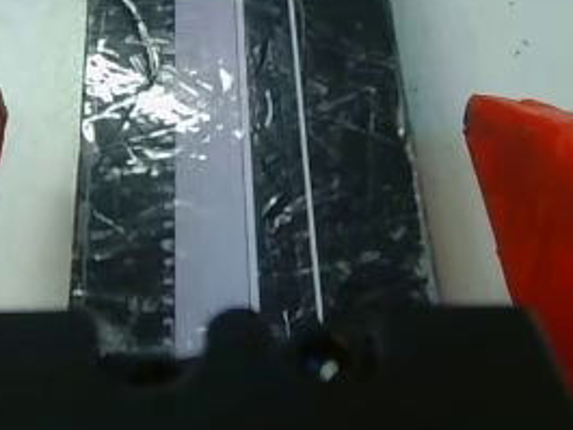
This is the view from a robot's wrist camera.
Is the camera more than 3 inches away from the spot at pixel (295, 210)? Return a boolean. true
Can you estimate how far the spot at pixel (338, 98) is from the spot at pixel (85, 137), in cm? 4.2 centimeters
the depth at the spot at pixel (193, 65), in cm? 10.9 centimeters
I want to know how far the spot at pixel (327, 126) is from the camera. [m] 0.104 meters
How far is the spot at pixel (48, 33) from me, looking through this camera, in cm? 14.4 centimeters
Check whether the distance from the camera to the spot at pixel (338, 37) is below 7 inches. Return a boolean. true
